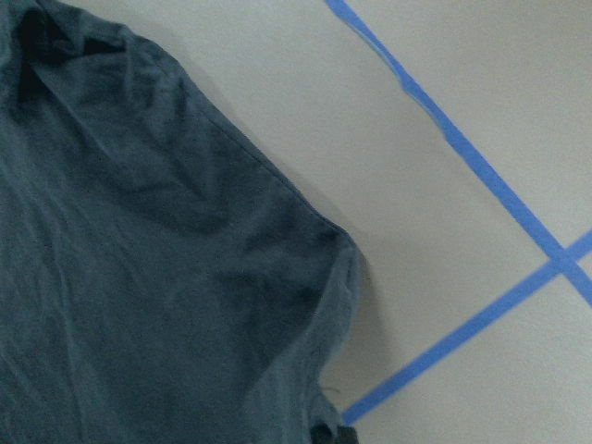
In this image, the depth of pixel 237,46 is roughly 296mm.
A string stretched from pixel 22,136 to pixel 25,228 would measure 70mm.
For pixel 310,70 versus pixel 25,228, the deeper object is pixel 25,228.
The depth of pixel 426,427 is 283mm.
